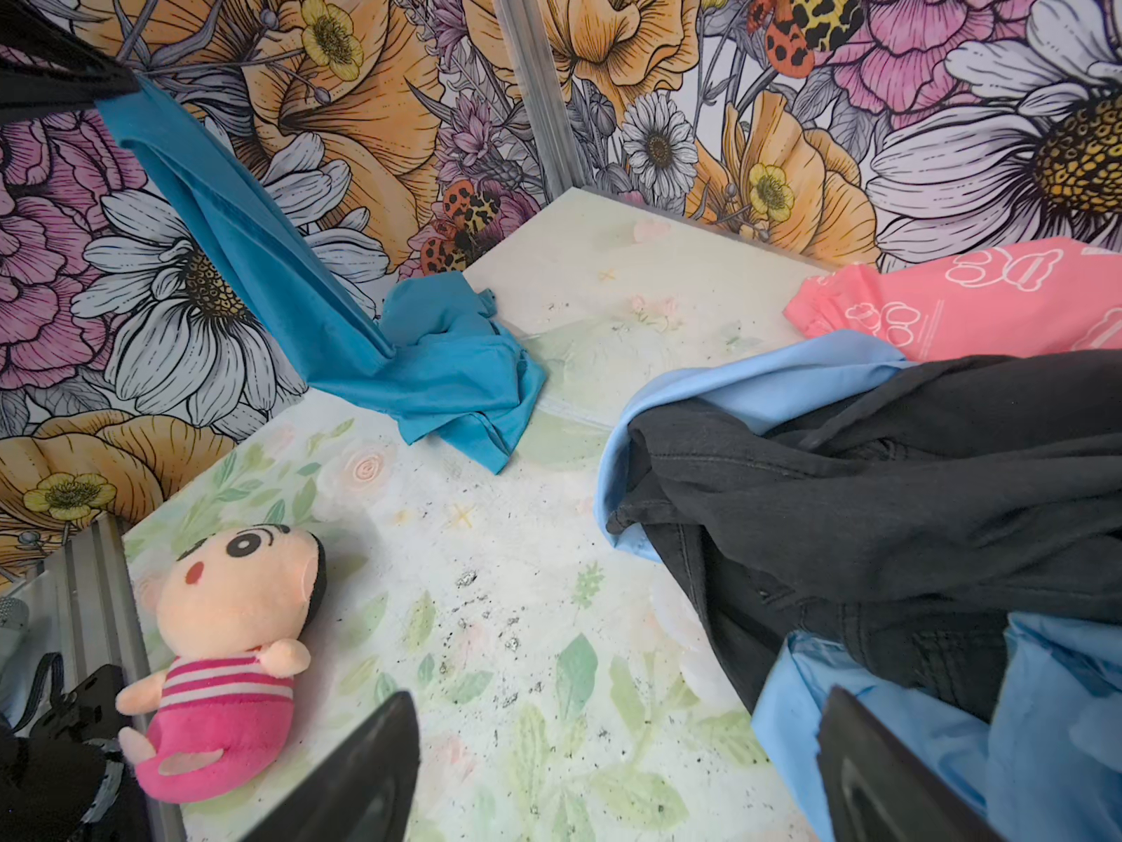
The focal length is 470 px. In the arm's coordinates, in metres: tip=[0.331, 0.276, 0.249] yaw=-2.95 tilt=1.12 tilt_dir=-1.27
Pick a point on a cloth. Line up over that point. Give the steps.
Cloth: at (442, 370)
Going straight down, the gripper lands at: (702, 783)
Error right in the image ~ -0.214 m
Error up in the image ~ 0.320 m
Image right, in the arm's axes = (cos(yaw), sin(yaw)) = (cos(-2.95), sin(-2.95)) = (-0.982, -0.190)
Image up, in the arm's axes = (-sin(yaw), cos(yaw)) = (0.190, -0.982)
Move = error right * image right + error up * image up = -0.214 * (-0.982, -0.190) + 0.320 * (0.190, -0.982) = (0.271, -0.274) m
Goal = tip + move = (0.331, 0.276) + (0.271, -0.274) = (0.602, 0.002) m
Distance to move = sqrt(0.271**2 + (-0.274)**2) = 0.385 m
Lined up to begin with (within 0.02 m)? 0.385 >= 0.02, so no
